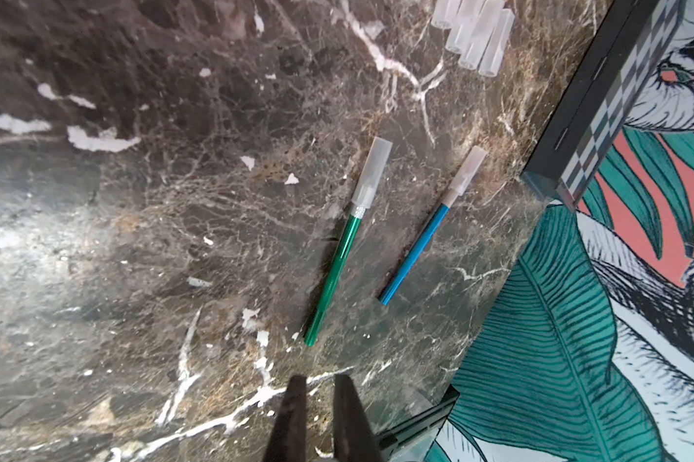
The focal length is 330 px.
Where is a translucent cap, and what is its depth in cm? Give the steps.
Location: (378, 156)
Opposite edges: (359, 207), (383, 139)
Size in pixels = √((383 - 359)² + (207 - 139)²) = 72 px
Physical size ≈ 4.1 cm
Distance from the camera = focal length · physical size / size in pixels = 330 · 4.1 / 72 = 18.8 cm
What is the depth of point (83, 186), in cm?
11.7
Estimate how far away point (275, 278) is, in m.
0.20
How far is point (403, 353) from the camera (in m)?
0.37
